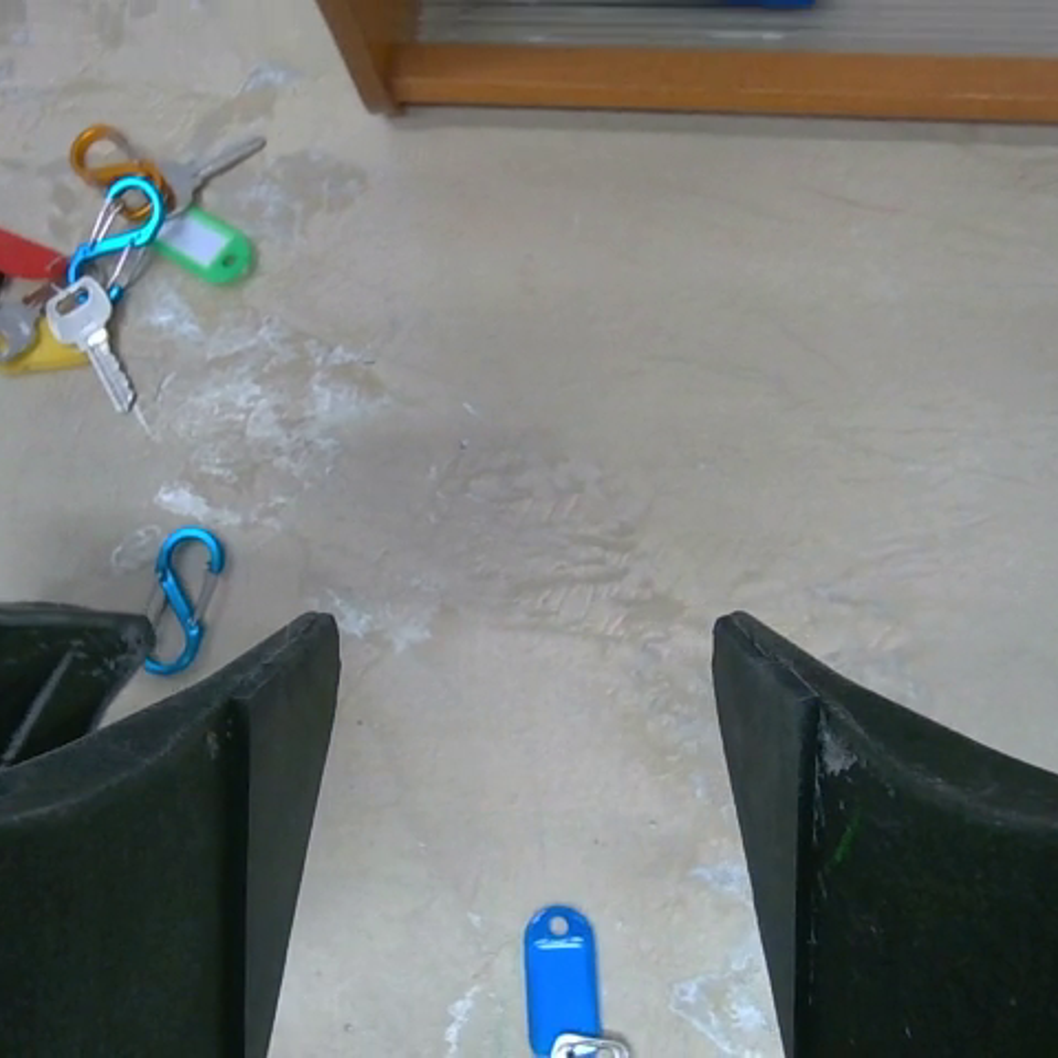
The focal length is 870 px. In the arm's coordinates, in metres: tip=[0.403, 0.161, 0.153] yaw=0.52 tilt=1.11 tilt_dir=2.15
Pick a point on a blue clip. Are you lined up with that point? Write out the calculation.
Blue clip: pixel (170, 596)
Going straight down, the gripper lands at: (581, 677)
Offset right in the image ≈ -0.140 m
Offset up in the image ≈ 0.029 m
Image right, in the arm's axes = (cos(yaw), sin(yaw)) = (cos(0.52), sin(0.52)) = (0.868, 0.497)
Image up, in the arm's axes = (-sin(yaw), cos(yaw)) = (-0.497, 0.868)
Move = offset right × image right + offset up × image up = -0.140 × (0.868, 0.497) + 0.029 × (-0.497, 0.868) = (-0.136, -0.044) m
Goal = tip + move = (0.403, 0.161) + (-0.136, -0.044) = (0.267, 0.117) m
Distance to move = √((-0.136)² + (-0.044)²) = 0.143 m
Lined up (within 0.02 m)? 0.143 ≥ 0.02, so no
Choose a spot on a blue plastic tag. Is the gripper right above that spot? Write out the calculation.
Blue plastic tag: pixel (563, 968)
Going straight down, the gripper lands at: (581, 677)
Offset right in the image ≈ -0.008 m
Offset up in the image ≈ -0.090 m
Image right, in the arm's axes = (cos(yaw), sin(yaw)) = (cos(0.52), sin(0.52)) = (0.868, 0.497)
Image up, in the arm's axes = (-sin(yaw), cos(yaw)) = (-0.497, 0.868)
Move = offset right × image right + offset up × image up = -0.008 × (0.868, 0.497) + (-0.090) × (-0.497, 0.868) = (0.038, -0.082) m
Goal = tip + move = (0.403, 0.161) + (0.038, -0.082) = (0.441, 0.079) m
Distance to move = √(0.038² + (-0.082)²) = 0.090 m
Lined up (within 0.02 m)? 0.090 ≥ 0.02, so no
